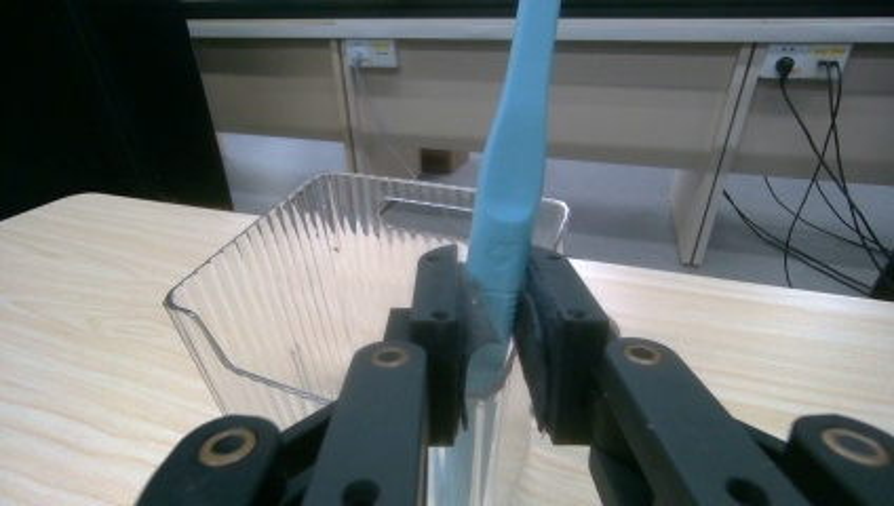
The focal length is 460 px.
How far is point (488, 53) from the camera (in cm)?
131.9
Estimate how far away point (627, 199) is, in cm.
197.6
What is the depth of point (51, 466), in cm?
21.2
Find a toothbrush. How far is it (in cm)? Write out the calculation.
Location: (513, 163)
Edge pixels: (483, 161), (543, 171)
Size in pixels = √((543 − 483)² + (171 − 161)²) = 61 px
Real size ≈ 1.1 cm
Distance = focal length × real size / size in pixels = 460 × 1.1 / 61 = 8.3 cm
